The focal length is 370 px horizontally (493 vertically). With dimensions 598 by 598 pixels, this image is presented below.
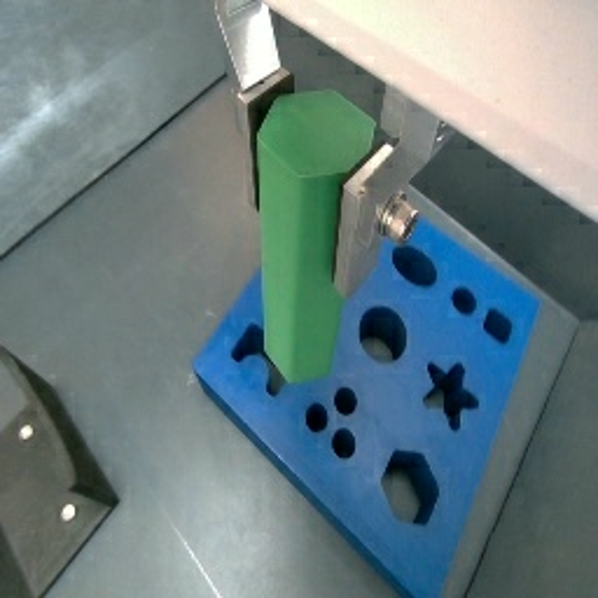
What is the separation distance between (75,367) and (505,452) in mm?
422

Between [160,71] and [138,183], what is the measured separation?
0.126 m

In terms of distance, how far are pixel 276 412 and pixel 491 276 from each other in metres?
0.226

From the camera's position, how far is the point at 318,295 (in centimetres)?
14.7

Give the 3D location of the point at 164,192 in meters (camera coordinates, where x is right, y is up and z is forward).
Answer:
(-0.160, 0.100, 0.456)

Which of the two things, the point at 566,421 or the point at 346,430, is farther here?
the point at 566,421

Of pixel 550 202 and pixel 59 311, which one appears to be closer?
pixel 550 202

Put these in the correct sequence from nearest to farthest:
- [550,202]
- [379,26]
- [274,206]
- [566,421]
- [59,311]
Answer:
[379,26]
[274,206]
[566,421]
[550,202]
[59,311]

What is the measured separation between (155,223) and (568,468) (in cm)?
45.2

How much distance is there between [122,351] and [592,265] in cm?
47.4

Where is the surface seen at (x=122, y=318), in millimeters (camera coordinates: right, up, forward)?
(-182, -16, 390)

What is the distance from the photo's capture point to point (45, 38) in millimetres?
428

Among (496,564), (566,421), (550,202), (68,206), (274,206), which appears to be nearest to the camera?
(274,206)

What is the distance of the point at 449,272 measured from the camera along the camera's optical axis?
34.9 centimetres

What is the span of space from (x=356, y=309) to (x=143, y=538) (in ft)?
0.780

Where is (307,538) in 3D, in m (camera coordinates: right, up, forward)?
(0.013, -0.153, 0.308)

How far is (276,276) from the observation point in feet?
0.478

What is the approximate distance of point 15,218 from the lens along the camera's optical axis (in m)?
0.420

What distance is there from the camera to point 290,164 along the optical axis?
11.1 centimetres

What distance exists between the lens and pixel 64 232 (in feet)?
1.423

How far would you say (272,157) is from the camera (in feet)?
0.378

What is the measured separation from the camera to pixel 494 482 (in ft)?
1.057

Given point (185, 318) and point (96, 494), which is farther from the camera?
point (185, 318)
